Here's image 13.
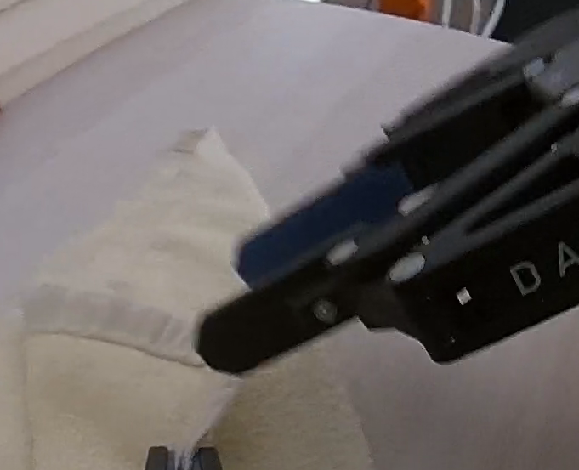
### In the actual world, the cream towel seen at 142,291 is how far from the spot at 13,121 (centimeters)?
20.2 centimetres

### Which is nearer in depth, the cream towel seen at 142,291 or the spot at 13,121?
The cream towel seen at 142,291

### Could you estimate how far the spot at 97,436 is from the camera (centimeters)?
19.4 centimetres

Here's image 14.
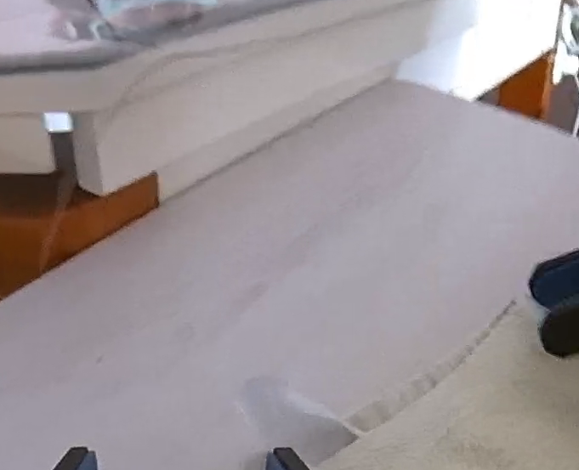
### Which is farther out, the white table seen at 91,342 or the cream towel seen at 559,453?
The white table

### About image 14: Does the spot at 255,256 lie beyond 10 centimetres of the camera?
Yes

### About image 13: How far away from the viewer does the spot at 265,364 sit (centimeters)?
15.0 centimetres

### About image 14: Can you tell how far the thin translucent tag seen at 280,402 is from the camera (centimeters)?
21.3 centimetres

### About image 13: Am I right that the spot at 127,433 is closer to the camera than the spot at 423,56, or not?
Yes

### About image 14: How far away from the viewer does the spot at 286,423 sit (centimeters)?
20.5 centimetres

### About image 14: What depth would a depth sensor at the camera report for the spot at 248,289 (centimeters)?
26.3 centimetres

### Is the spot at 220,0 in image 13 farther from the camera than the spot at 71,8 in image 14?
Yes

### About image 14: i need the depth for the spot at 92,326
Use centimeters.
23.9 centimetres

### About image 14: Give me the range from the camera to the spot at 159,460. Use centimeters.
18.9 centimetres

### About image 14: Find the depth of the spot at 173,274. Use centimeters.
27.1 centimetres

